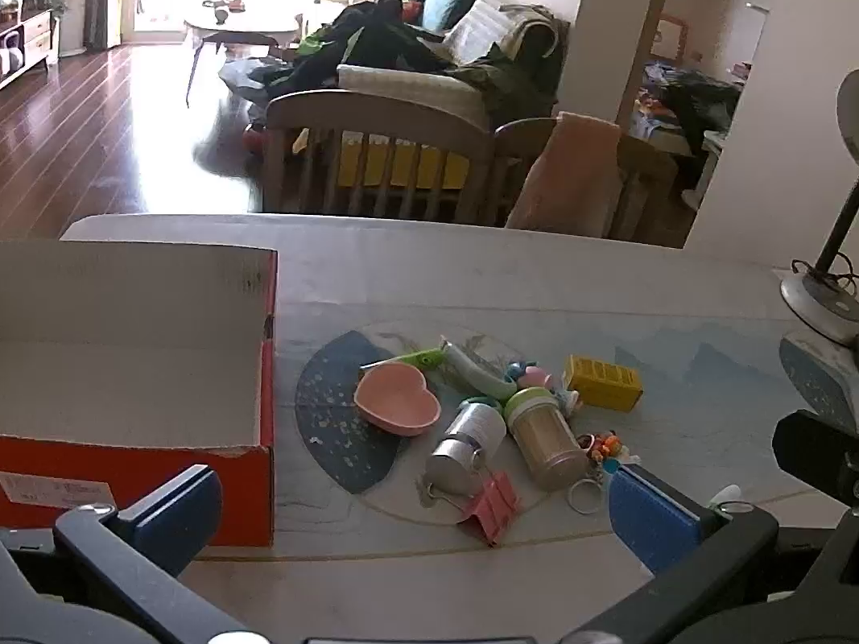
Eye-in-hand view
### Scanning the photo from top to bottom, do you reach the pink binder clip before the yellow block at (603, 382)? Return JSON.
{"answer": "no"}

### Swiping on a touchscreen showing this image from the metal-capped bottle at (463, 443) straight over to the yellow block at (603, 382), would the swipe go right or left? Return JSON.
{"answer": "right"}

